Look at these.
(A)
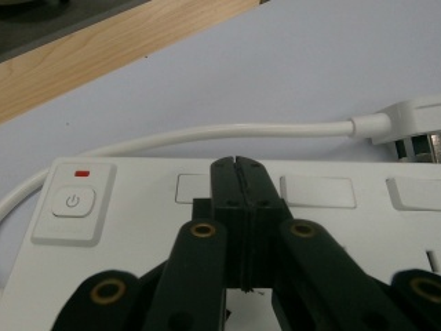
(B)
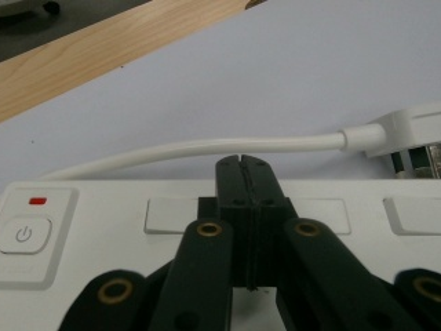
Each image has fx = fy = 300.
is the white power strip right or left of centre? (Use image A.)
Right

